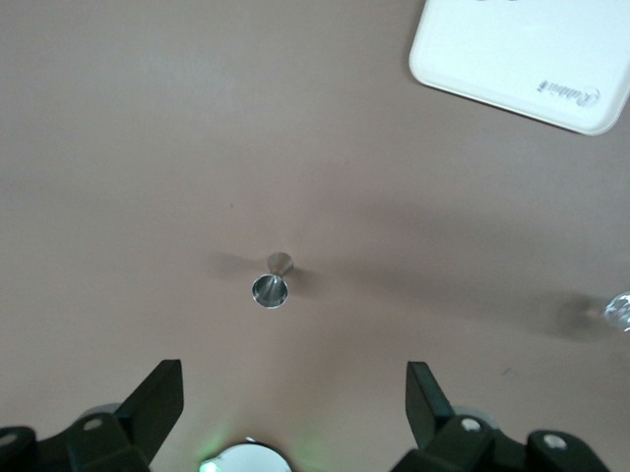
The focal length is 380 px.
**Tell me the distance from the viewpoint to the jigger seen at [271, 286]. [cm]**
Approx. 50.9 cm

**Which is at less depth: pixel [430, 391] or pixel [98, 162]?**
Pixel [430, 391]

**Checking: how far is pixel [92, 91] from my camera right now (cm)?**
Approx. 54.5 cm

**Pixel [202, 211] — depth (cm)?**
Approx. 58.8 cm

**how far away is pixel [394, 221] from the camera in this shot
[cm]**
Approx. 58.9 cm

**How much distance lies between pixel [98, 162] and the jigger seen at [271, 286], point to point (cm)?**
Approx. 32.8 cm

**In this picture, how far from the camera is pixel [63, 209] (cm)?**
Approx. 58.9 cm

